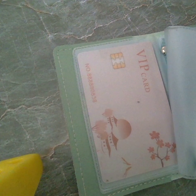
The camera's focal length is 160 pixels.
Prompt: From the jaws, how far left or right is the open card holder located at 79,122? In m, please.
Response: 0.027 m left.

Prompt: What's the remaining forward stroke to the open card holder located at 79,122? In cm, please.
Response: 2.0 cm.

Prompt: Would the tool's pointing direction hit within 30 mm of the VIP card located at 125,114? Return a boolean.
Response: True

